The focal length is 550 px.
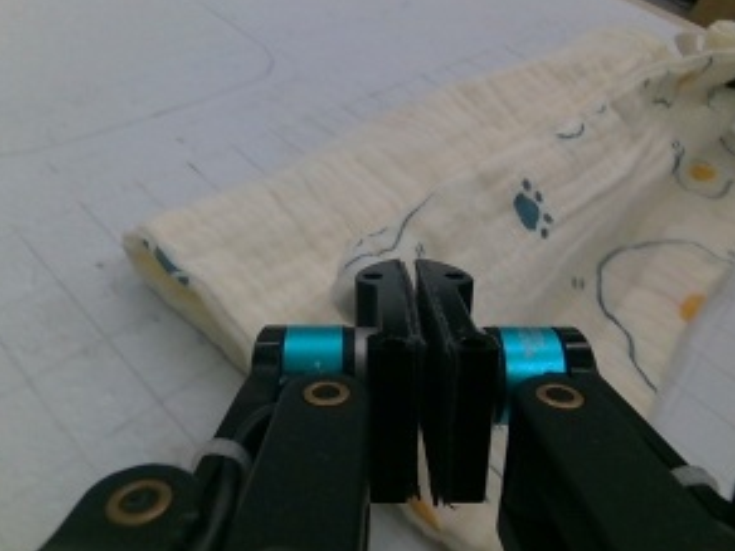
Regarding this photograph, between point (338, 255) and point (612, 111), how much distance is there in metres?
0.133

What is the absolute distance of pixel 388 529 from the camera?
0.123 m

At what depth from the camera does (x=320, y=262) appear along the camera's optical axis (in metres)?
0.166

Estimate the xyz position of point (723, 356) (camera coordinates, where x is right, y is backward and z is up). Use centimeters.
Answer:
(12.0, -18.5, -2.7)

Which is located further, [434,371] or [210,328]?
[210,328]

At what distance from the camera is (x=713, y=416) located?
166mm

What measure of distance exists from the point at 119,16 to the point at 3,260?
159mm

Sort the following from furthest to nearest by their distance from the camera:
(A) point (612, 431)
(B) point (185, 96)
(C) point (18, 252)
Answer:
1. (B) point (185, 96)
2. (C) point (18, 252)
3. (A) point (612, 431)

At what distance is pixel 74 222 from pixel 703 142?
10.42 inches

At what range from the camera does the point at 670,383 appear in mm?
172

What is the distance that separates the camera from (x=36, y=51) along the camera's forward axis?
22.1 centimetres

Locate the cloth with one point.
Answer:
(524, 232)

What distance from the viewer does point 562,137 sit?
0.204 m

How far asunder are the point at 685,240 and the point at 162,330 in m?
0.204

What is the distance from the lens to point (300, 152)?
0.212m

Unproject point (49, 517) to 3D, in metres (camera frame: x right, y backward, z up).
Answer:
(-0.066, -0.110, -0.050)

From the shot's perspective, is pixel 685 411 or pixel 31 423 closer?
pixel 31 423

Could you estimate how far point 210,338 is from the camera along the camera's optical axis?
5.50 inches
